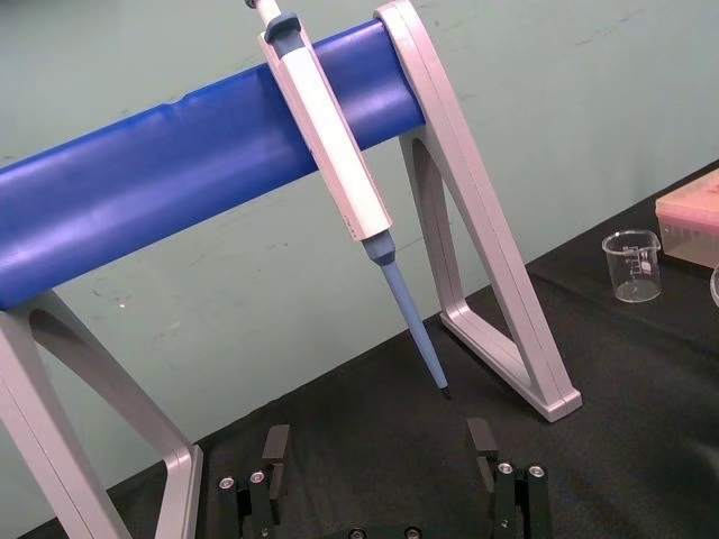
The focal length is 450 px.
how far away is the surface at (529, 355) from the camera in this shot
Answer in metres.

0.264

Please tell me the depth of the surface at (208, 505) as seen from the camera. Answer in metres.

0.348

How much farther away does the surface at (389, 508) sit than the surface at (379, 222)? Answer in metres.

0.038

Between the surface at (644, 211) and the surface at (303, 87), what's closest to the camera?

surface at (303, 87)

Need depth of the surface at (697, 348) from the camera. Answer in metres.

0.271

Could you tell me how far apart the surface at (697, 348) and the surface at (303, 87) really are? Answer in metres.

0.278

